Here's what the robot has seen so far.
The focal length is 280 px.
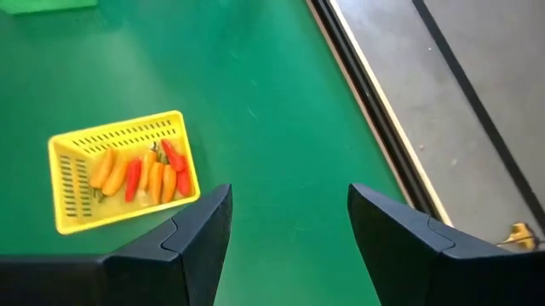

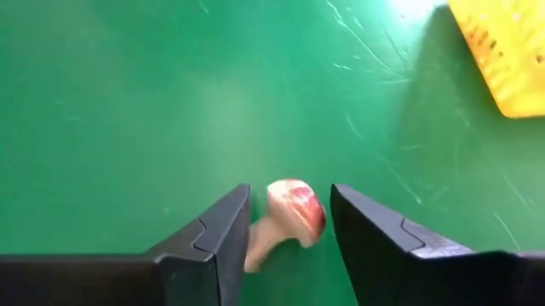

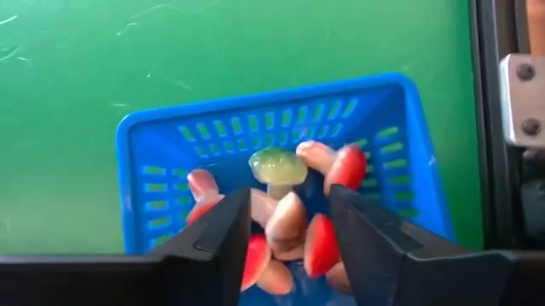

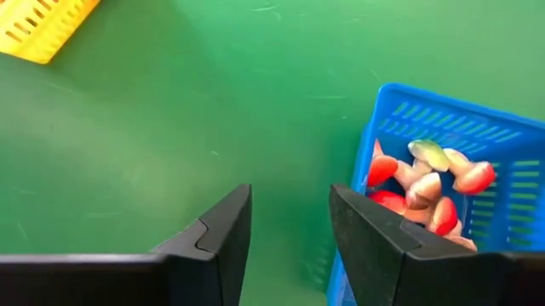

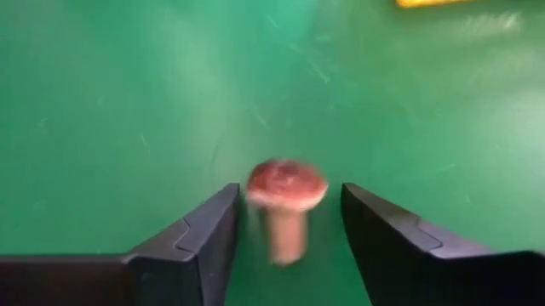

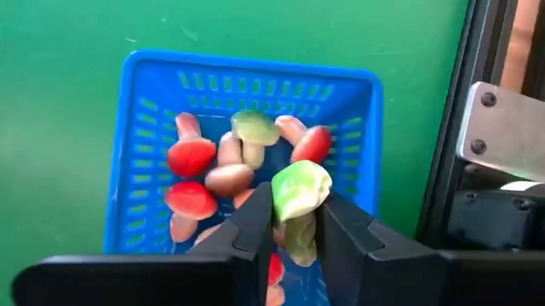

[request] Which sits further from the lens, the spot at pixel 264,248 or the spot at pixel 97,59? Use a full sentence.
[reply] In terms of distance to the camera, between the spot at pixel 97,59 and the spot at pixel 264,248 the larger belongs to the spot at pixel 97,59.
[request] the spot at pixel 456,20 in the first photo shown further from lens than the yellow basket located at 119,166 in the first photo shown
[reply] yes
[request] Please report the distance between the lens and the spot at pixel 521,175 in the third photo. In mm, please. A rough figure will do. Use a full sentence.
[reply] The spot at pixel 521,175 in the third photo has a depth from the camera of 141 mm.
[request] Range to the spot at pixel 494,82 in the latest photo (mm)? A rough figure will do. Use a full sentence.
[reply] The spot at pixel 494,82 in the latest photo sits 180 mm from the camera.
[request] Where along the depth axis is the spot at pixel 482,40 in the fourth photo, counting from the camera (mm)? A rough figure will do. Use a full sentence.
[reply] Seen from the camera, the spot at pixel 482,40 in the fourth photo lies at a depth of 230 mm.
